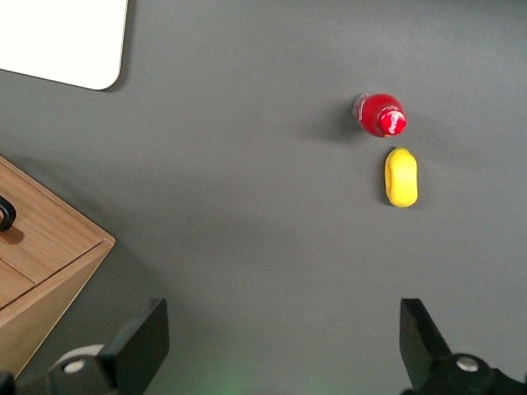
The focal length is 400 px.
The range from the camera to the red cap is 39.9 cm.
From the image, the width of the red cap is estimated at 2.8 cm.
